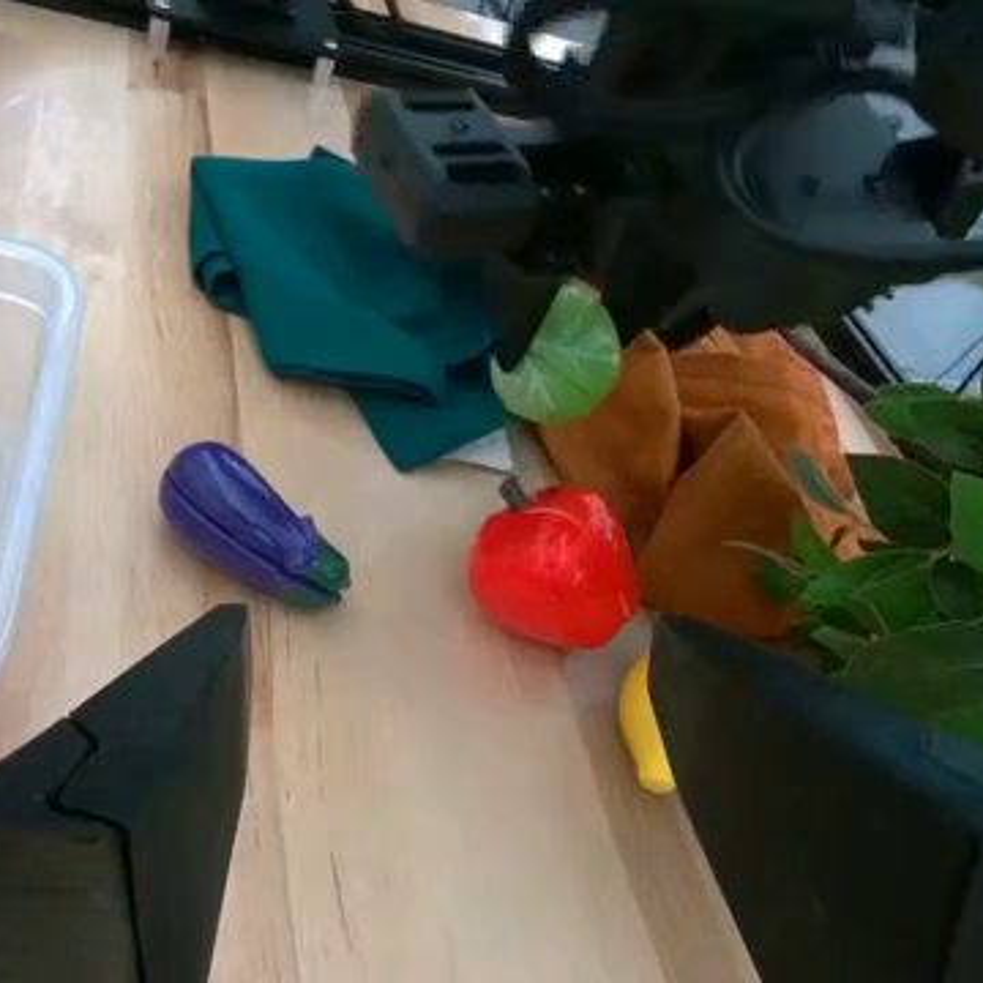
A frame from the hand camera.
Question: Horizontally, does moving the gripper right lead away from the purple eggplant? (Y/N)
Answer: Y

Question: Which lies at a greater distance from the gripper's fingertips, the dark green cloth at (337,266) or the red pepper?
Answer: the dark green cloth

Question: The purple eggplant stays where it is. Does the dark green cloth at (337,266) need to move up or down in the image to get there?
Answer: down

